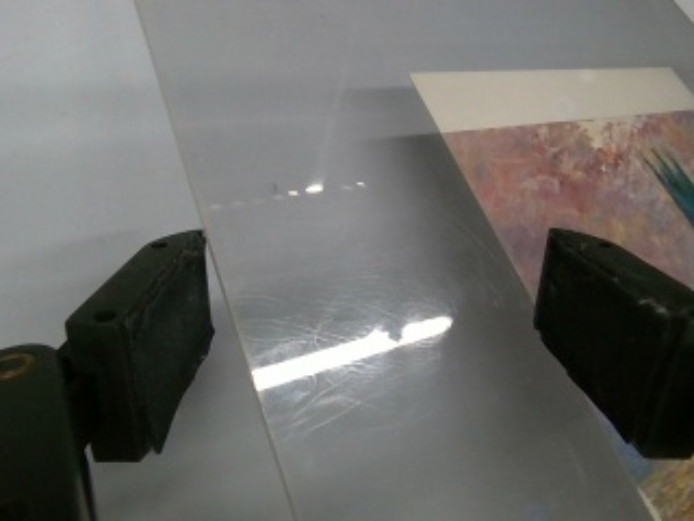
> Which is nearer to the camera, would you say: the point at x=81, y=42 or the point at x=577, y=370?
the point at x=577, y=370
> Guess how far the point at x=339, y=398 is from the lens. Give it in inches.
~4.9 inches
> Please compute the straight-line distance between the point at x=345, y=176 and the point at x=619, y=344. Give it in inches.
~3.6 inches
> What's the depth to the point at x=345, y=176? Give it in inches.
~5.7 inches
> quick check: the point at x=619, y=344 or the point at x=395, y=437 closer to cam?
the point at x=619, y=344
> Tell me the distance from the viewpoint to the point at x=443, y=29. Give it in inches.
~7.2 inches
